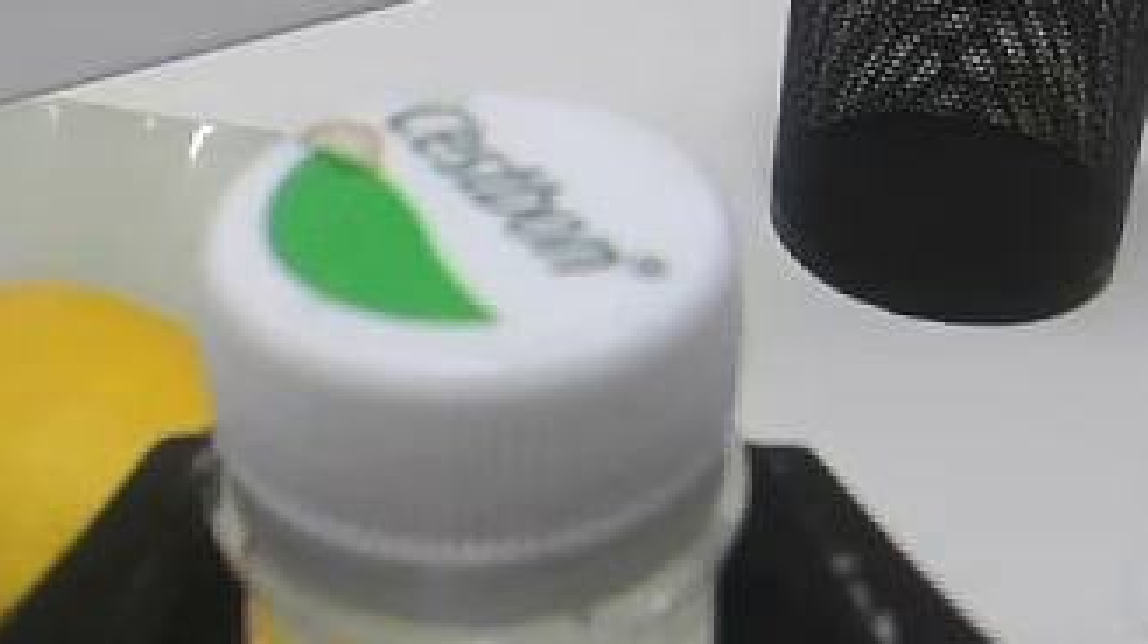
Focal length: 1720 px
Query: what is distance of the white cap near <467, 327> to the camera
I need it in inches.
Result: 3
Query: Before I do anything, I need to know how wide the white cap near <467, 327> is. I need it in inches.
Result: 1
